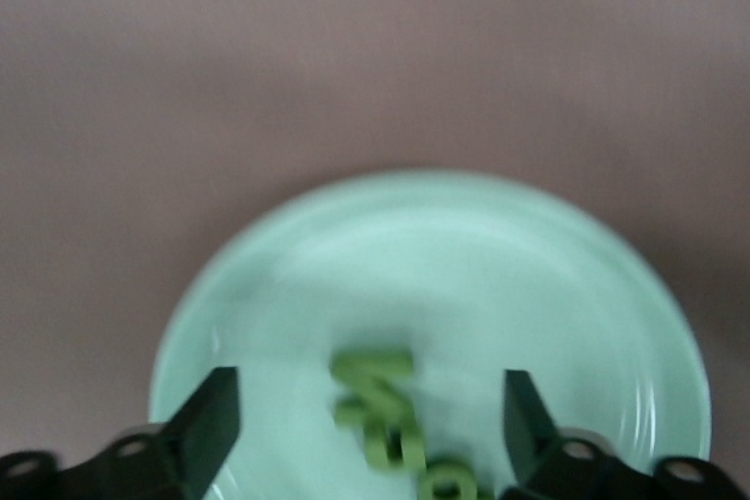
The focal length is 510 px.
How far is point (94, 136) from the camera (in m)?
0.188
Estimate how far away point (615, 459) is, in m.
0.106
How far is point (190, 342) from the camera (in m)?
0.176
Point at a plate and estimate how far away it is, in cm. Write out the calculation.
Position in the image: (479, 274)
Opposite edges: (380, 174), (441, 456)
Span in the image = √((441 − 380)² + (456 − 174)²) = 289 px
Actual span ≈ 11.7 cm
Distance from the camera = focal length × actual span / span in the image = 510 × 11.7 / 289 = 20.6 cm
